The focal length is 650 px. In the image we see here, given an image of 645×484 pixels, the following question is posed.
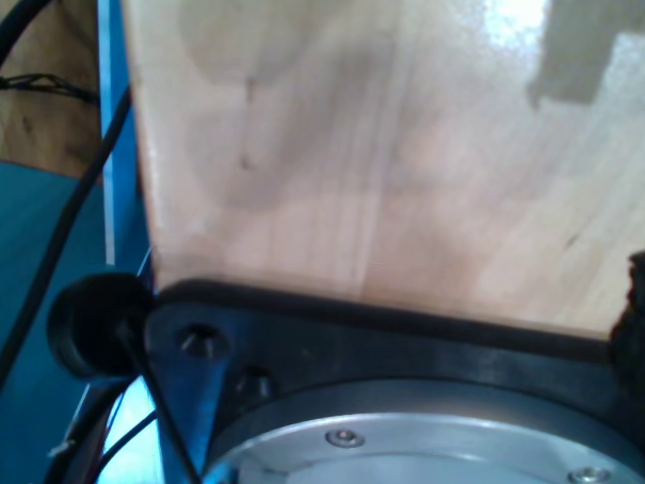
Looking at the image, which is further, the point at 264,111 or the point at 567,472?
the point at 567,472

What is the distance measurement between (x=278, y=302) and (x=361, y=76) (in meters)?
0.053

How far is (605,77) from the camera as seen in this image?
9.4 cm

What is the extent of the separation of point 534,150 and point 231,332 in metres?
0.070

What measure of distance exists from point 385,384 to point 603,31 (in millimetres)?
78

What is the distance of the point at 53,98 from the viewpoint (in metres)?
1.141

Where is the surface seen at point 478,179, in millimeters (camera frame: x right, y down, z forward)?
(26, -10, 108)

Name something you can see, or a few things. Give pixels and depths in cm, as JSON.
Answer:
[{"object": "black base plate", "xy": [403, 341], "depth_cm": 13.2}]

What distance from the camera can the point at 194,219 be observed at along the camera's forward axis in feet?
0.395

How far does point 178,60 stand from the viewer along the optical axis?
0.098m

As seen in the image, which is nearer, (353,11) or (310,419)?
(353,11)

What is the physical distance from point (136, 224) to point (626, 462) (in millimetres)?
1154

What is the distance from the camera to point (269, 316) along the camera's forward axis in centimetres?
13.1

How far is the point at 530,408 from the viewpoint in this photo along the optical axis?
0.435 feet

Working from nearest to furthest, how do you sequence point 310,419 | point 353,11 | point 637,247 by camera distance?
point 353,11 < point 637,247 < point 310,419

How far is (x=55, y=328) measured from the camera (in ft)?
0.472

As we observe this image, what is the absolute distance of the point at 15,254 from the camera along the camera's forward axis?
46.67 inches

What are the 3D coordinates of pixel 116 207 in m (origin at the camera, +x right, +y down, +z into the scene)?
(-0.365, -0.061, 1.151)
